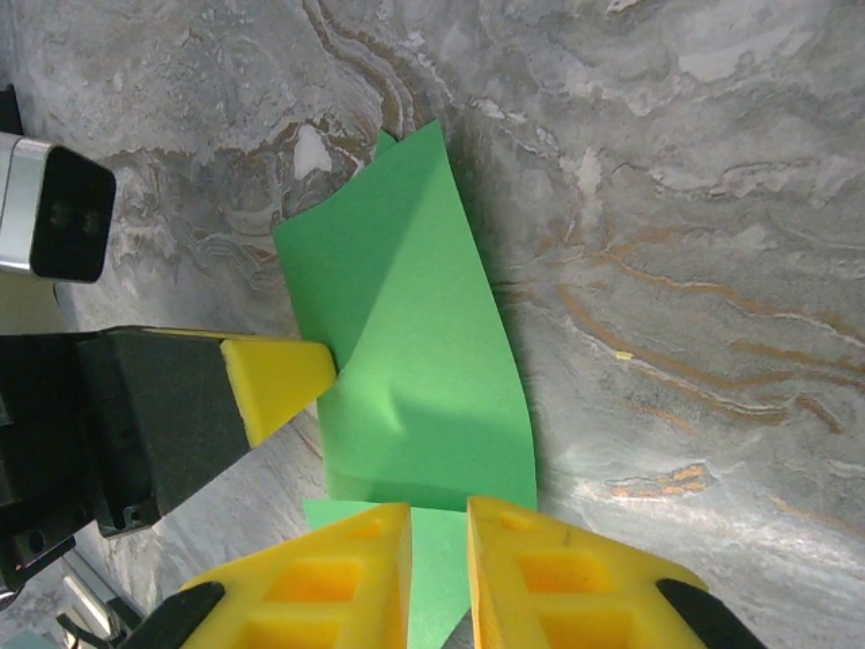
1. What length does the green paper at (425, 413) have in cm? Digits only.
10.6
2. depth of the green paper at (425, 413)
In cm, please. Digits only.
16.0
